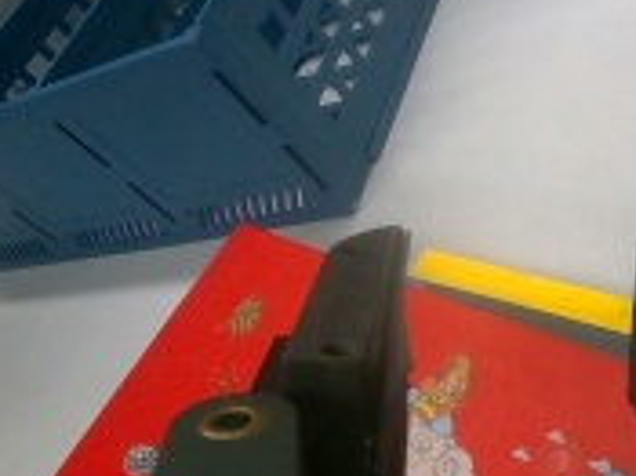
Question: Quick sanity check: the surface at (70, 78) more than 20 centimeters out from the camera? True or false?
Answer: True.

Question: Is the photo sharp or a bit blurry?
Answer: The photo is a bit blurry, with soft edges and little fine detail.

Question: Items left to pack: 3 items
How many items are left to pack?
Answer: There are 3 items left to pack.

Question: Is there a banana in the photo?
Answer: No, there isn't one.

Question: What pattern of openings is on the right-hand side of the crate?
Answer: It has a lattice of small triangular and diamond-like cut-outs.

